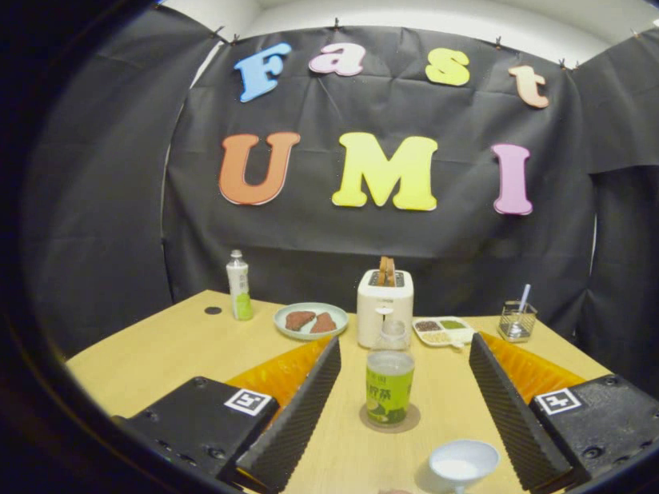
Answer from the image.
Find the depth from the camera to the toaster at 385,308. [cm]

50 centimeters

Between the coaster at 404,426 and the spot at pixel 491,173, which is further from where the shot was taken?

the spot at pixel 491,173

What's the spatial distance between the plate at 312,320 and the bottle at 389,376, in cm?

44 centimeters

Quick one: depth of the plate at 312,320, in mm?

681 millimeters

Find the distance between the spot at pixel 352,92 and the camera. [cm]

79 centimeters

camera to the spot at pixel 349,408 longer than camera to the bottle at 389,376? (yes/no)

yes

